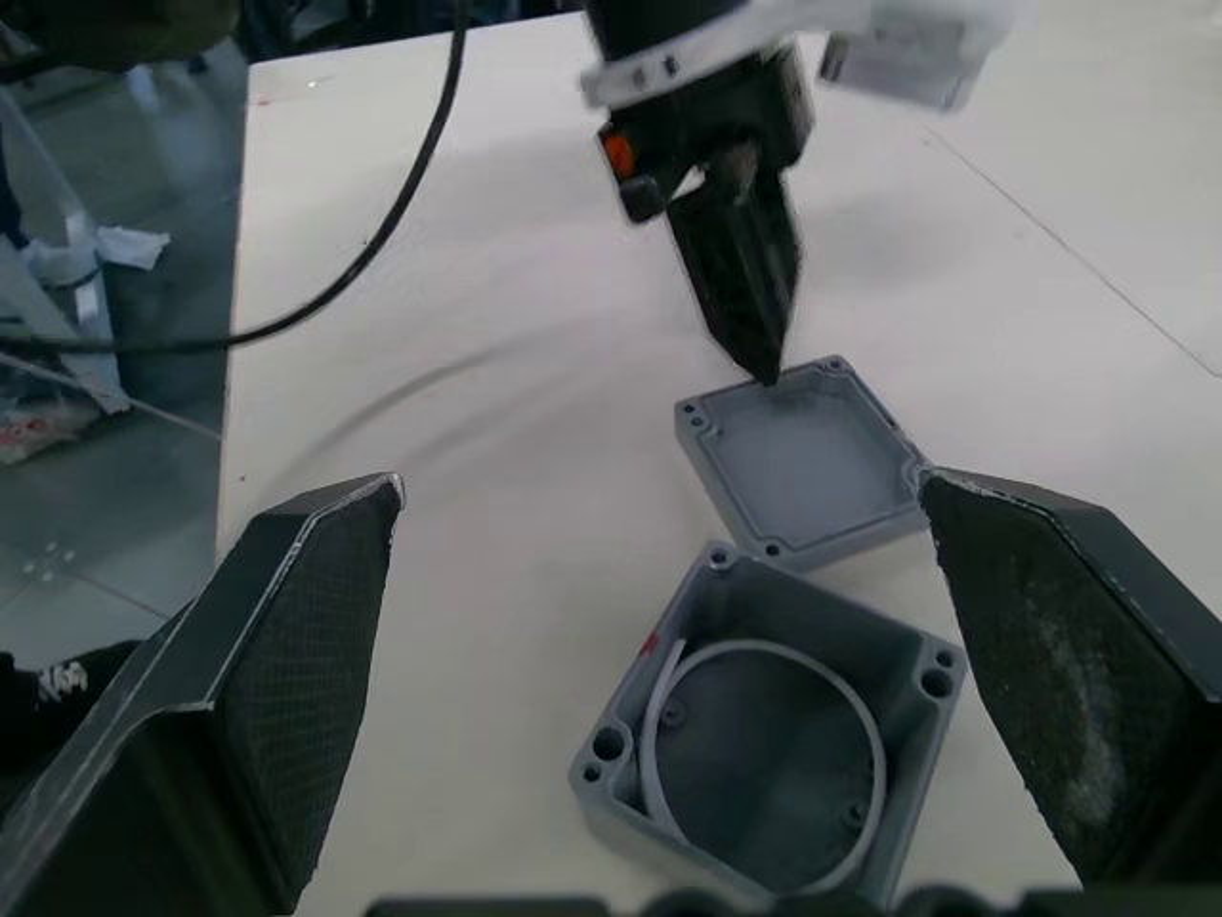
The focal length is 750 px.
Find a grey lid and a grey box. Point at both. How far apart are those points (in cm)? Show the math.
Grey lid: pixel (804, 463), depth ~ 25.3 cm
Grey box: pixel (905, 673), depth ~ 17.7 cm
Difference across the image ~ 4.9 cm
Depth difference = 25.3 - 17.7 = 7.6 cm
Straight-line distance = sqrt(difference across the image**2 + depth difference**2) = sqrt(4.9**2 + 7.6**2) = 9.0 cm
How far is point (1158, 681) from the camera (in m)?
0.060
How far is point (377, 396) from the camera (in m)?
0.296
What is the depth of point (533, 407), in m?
0.287
